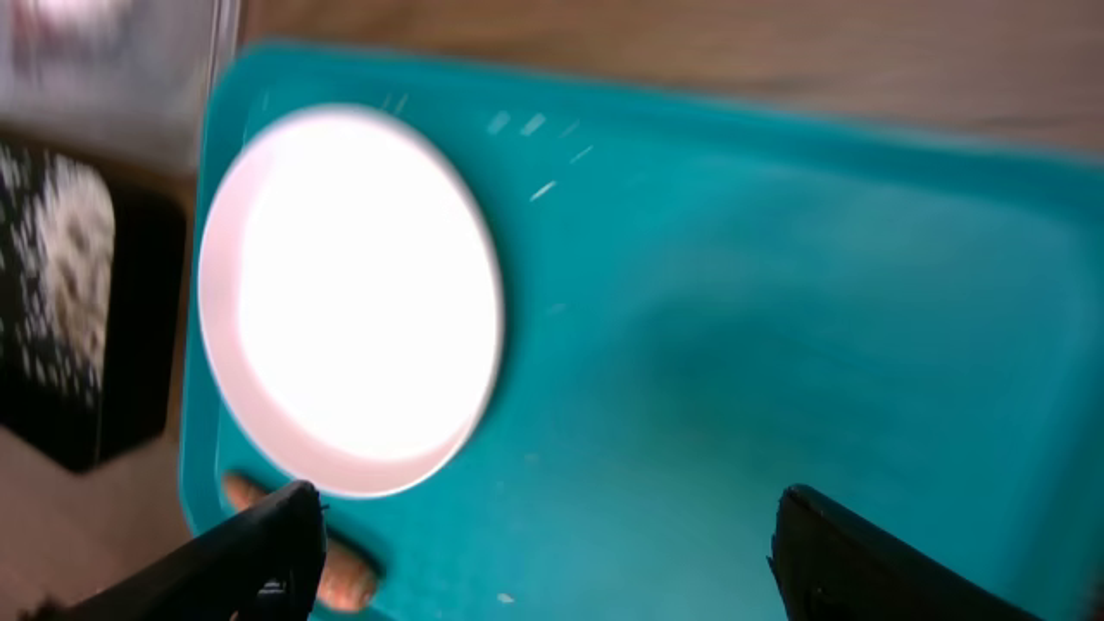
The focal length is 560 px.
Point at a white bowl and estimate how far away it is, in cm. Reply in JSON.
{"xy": [351, 285], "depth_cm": 28.1}
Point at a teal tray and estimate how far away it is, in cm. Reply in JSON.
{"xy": [806, 287], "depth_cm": 20.8}
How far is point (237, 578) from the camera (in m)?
0.070
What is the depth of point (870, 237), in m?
0.198
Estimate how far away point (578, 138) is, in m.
0.235
